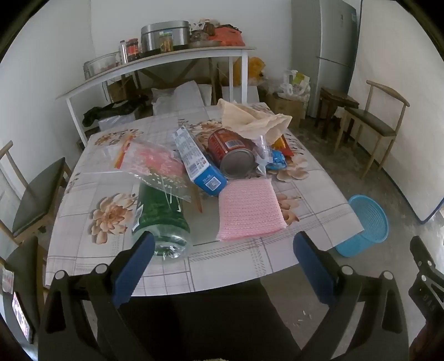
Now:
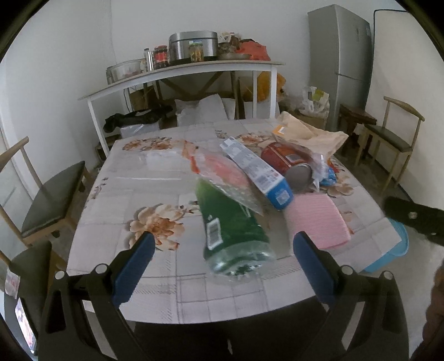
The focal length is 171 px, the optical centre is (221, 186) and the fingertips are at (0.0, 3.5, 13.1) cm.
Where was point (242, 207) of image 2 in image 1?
[166, 195]
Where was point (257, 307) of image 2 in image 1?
[184, 286]
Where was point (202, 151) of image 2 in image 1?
[135, 147]
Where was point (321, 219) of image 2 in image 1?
[252, 206]
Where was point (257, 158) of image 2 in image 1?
[194, 146]
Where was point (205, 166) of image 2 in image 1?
[134, 160]
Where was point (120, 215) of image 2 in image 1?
[86, 206]
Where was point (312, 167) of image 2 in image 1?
[255, 151]
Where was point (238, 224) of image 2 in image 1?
[153, 210]
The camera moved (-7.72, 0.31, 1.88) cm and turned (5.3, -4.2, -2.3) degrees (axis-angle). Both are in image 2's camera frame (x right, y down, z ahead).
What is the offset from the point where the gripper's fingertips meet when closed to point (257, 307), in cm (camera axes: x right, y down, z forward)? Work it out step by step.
In image 1: (184, 286)
Lens distortion: too large to triangulate
Depth: about 14.9 cm
Right of the camera: about 3.9 cm
Down from the camera: about 13.2 cm
From the fingertips = (right, down, depth) - fingertips = (3.9, 13.2, 14.9) - (0.0, 3.5, 13.1) = (3.9, 9.7, 1.8) cm
Between the fingers? no
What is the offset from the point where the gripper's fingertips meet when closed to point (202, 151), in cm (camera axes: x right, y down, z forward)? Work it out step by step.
In image 1: (135, 147)
Lens distortion: too large to triangulate
Depth: about 19.7 cm
Right of the camera = (x - centre x) * depth / focal length = (202 - 221) * 19.7 / 171 = -2.2 cm
Down from the camera = (y - centre y) * depth / focal length = (151 - 186) * 19.7 / 171 = -4.0 cm
From the fingertips = (right, down, depth) - fingertips = (-2.2, -4.0, 19.7) - (0.0, 3.5, 13.1) = (-2.2, -7.5, 6.6) cm
Between the fingers? no
